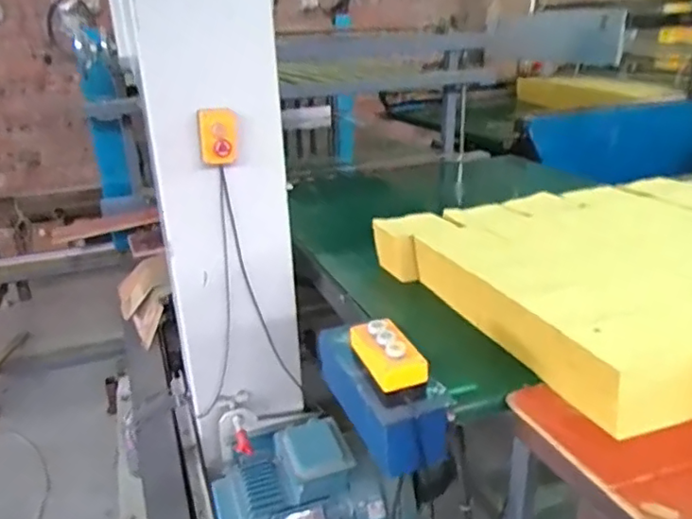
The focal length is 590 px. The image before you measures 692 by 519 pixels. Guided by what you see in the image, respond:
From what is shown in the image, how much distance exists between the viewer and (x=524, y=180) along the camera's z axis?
2.540m

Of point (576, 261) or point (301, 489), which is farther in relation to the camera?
point (301, 489)

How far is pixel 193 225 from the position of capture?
1363 mm

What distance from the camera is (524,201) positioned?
57.12 inches

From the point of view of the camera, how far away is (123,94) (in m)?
1.938

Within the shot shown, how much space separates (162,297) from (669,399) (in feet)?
4.118

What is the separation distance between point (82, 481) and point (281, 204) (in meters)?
1.078

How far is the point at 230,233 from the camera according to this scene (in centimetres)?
137.9

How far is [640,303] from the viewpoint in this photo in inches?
37.96

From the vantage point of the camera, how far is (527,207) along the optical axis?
1.426 m

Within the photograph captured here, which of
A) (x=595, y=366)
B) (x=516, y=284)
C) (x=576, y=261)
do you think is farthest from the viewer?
(x=576, y=261)

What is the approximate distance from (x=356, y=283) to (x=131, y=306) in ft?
2.500

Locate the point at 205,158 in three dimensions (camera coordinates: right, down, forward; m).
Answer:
(-0.310, -0.222, 1.295)

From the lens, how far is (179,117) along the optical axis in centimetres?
127.9

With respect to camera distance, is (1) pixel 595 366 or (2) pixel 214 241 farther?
(2) pixel 214 241

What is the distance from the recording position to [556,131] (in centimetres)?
267.3

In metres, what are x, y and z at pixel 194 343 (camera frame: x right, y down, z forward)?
(-0.384, 0.213, 1.484)

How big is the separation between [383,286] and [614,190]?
66.7cm

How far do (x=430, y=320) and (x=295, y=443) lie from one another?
463 millimetres

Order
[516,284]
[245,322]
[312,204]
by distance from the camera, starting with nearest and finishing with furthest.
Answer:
[516,284] < [245,322] < [312,204]

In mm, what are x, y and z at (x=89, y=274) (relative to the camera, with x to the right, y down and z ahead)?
(-1027, 61, 2329)

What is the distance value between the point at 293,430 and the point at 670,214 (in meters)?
0.997
